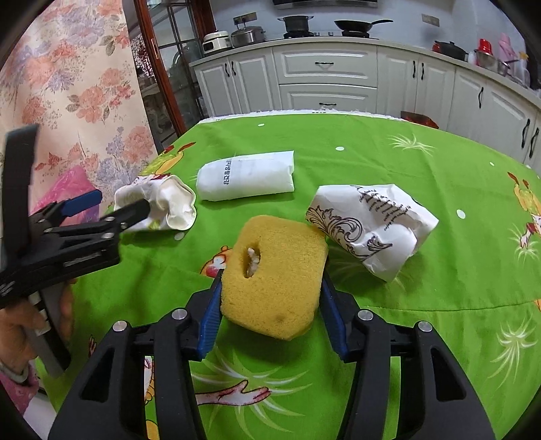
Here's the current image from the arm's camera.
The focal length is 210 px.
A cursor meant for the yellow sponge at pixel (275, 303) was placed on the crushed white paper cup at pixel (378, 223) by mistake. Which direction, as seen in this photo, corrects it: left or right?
left

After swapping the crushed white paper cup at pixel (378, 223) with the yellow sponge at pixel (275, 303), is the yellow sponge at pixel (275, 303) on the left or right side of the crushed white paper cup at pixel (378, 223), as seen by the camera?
right

